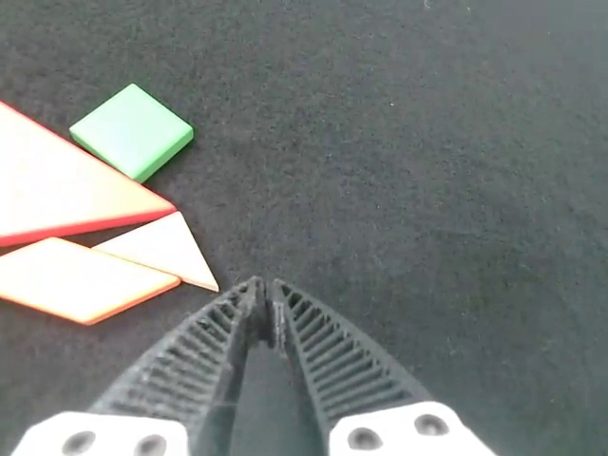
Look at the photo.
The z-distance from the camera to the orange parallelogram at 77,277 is 0.151 meters.
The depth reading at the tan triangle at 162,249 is 0.160 meters.
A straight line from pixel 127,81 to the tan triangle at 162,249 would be 0.083 meters long.
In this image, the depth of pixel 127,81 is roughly 0.192 meters.
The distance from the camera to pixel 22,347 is 0.146 meters.
